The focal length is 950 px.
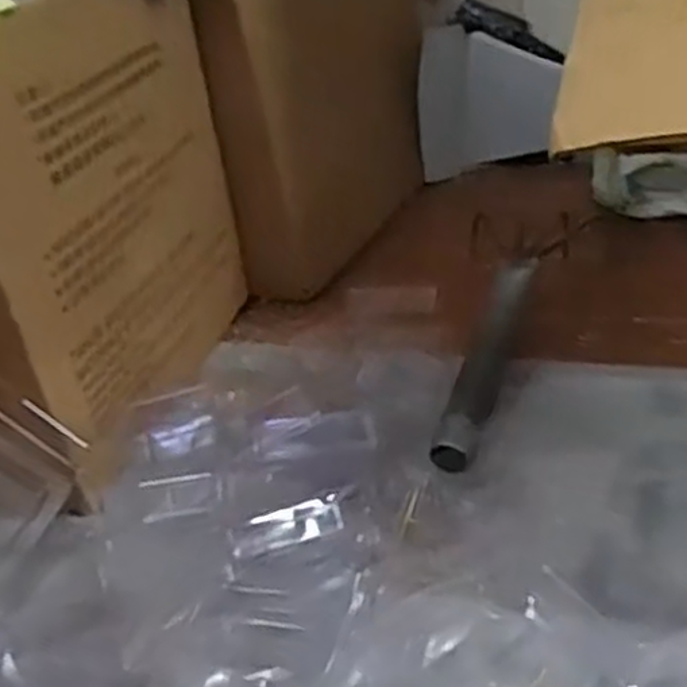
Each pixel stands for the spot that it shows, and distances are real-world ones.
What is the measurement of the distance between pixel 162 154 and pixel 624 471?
0.367m

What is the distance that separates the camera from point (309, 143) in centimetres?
78.4

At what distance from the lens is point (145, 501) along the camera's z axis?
19.91 inches

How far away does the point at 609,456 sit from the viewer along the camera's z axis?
55.9cm

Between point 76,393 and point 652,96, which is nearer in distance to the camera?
point 652,96

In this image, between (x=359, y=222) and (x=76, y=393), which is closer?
(x=76, y=393)

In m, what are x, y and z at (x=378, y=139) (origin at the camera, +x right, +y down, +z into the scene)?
(0.033, -0.186, 0.883)

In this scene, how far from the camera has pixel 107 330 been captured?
607 millimetres

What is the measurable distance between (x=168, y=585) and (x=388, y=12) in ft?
1.926

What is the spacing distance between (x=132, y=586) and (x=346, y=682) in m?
0.127

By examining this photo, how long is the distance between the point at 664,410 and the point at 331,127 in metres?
0.378

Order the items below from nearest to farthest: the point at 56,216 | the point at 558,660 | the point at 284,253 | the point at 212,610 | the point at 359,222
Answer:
the point at 558,660 → the point at 212,610 → the point at 56,216 → the point at 284,253 → the point at 359,222

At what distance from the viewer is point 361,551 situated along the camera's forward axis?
0.477 m

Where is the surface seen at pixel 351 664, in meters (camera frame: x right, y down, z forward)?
(0.004, 0.153, 0.446)

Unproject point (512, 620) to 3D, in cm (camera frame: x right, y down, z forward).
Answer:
(8.1, 13.3, 44.6)

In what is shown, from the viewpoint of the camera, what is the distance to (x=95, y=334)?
0.594 metres

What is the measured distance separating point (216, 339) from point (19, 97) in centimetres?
27.3

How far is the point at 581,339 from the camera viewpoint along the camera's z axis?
75.6 cm

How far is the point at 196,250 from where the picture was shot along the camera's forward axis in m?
0.713

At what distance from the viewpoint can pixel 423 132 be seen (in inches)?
37.64

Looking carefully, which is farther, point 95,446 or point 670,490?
point 95,446

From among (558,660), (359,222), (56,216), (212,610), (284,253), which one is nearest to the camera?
(558,660)

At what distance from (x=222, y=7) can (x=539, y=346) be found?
345 mm
